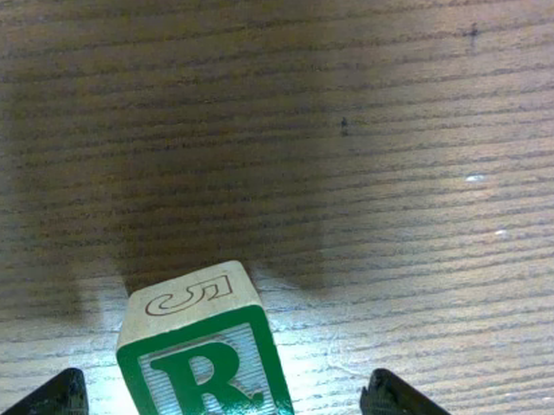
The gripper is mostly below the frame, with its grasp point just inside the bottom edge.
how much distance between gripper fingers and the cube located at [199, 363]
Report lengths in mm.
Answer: 15 mm
